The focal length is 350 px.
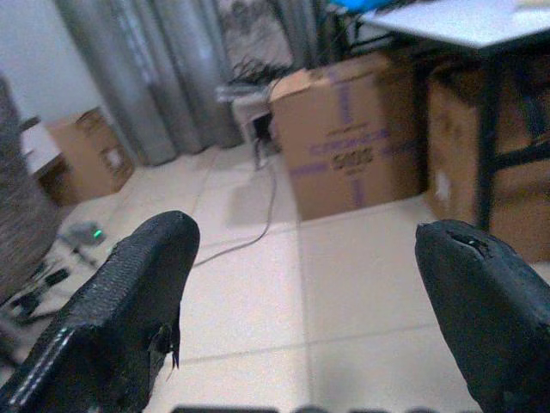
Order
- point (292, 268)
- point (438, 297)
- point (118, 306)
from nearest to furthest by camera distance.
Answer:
point (118, 306) → point (438, 297) → point (292, 268)

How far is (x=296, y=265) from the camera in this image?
1.176m

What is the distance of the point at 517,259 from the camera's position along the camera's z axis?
0.071 m

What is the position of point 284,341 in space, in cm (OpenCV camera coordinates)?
(2.0, 36.9, 96.1)

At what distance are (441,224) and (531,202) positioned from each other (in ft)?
3.118

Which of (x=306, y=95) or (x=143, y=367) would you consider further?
(x=306, y=95)

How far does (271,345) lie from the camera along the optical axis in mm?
958

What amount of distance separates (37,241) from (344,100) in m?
0.969

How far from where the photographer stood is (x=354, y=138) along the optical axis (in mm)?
1162

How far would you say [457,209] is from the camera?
0.935 meters

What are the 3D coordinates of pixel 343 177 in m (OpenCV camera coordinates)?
(0.237, -0.102, 1.248)

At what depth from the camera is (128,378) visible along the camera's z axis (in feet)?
0.215

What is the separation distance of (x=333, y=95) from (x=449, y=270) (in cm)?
106.8

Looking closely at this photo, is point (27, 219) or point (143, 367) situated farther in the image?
point (27, 219)

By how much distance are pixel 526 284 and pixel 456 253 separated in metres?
0.016

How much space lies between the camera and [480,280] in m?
0.071

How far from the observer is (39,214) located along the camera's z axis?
96.5 cm

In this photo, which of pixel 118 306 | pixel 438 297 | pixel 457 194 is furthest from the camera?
pixel 457 194

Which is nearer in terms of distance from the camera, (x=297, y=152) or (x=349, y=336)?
(x=349, y=336)

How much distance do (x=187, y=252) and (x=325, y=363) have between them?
0.885 m

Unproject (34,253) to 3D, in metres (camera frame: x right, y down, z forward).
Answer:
(-0.653, 0.126, 0.945)

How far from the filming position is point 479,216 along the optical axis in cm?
70.0
